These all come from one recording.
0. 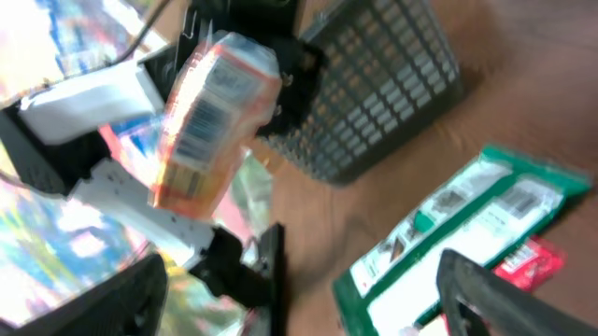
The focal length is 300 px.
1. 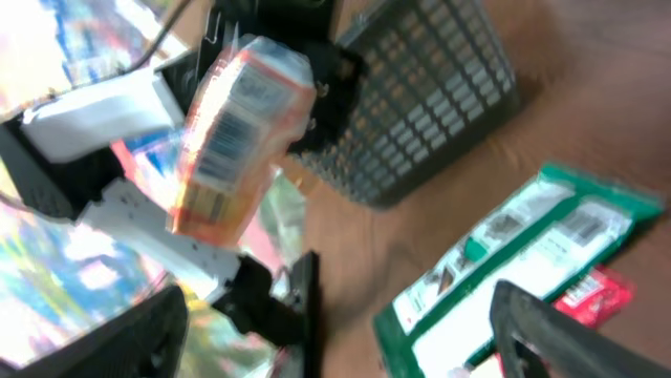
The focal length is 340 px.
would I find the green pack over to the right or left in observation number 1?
right
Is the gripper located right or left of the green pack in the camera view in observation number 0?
left
